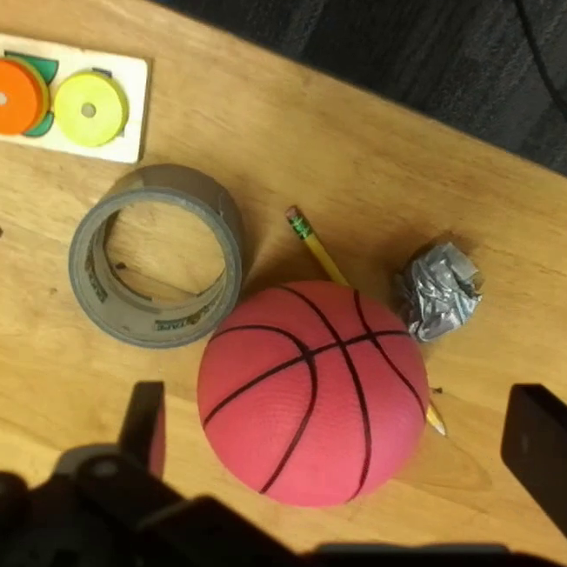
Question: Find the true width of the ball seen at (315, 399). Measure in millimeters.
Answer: Around 112 millimeters.

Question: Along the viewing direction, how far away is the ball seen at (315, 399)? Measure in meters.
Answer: Around 0.281 meters.

